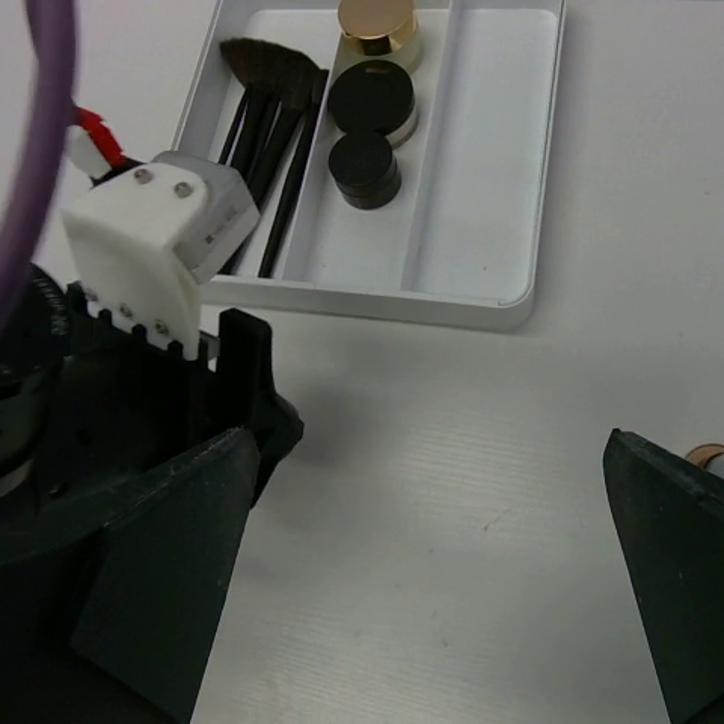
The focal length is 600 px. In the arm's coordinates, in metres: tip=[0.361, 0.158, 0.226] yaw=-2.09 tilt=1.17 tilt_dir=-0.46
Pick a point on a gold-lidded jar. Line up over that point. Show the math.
Gold-lidded jar: at (379, 29)
Going straight down, the gripper lands at: (485, 505)
Offset right in the picture ≈ -0.061 m
Offset up in the picture ≈ 0.324 m
Picture right, in the arm's axes = (cos(yaw), sin(yaw)) = (cos(-2.09), sin(-2.09)) = (-0.496, -0.868)
Picture up, in the arm's axes = (-sin(yaw), cos(yaw)) = (0.868, -0.496)
Move = offset right × picture right + offset up × picture up = -0.061 × (-0.496, -0.868) + 0.324 × (0.868, -0.496) = (0.311, -0.108) m
New position = tip + move = (0.361, 0.158) + (0.311, -0.108) = (0.672, 0.050) m
Length of the move = √(0.311² + (-0.108)²) = 0.329 m
Lined up to begin with (within 0.02 m)? 0.329 ≥ 0.02, so no
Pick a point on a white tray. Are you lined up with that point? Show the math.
White tray: at (447, 255)
Going straight down, the gripper lands at: (485, 505)
Offset right in the picture ≈ -0.020 m
Offset up in the picture ≈ 0.167 m
Picture right, in the arm's axes = (cos(yaw), sin(yaw)) = (cos(-2.09), sin(-2.09)) = (-0.496, -0.868)
Picture up, in the arm's axes = (-sin(yaw), cos(yaw)) = (0.868, -0.496)
Move = offset right × picture right + offset up × picture up = -0.020 × (-0.496, -0.868) + 0.167 × (0.868, -0.496) = (0.155, -0.065) m
New position = tip + move = (0.361, 0.158) + (0.155, -0.065) = (0.516, 0.093) m
Length of the move = √(0.155² + (-0.065)²) = 0.168 m
Lined up (within 0.02 m)? 0.168 ≥ 0.02, so no
